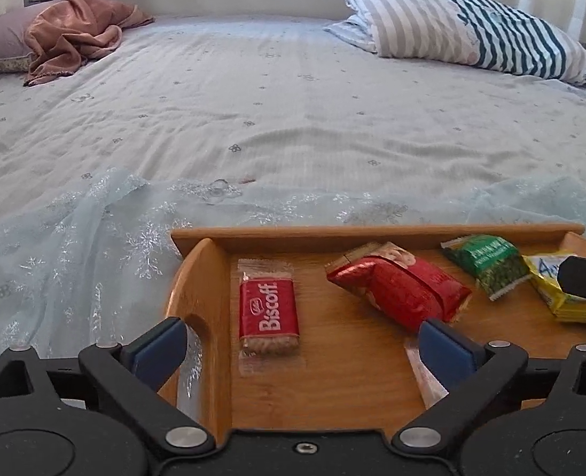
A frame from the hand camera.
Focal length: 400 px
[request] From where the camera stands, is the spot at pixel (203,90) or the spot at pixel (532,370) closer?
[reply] The spot at pixel (532,370)
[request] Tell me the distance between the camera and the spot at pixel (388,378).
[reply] Approximately 8.5 inches
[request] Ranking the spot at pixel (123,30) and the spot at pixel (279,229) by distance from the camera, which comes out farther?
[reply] The spot at pixel (123,30)
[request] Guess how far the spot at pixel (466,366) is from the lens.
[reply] Approximately 3.9 inches
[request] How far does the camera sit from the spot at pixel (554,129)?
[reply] Approximately 25.7 inches
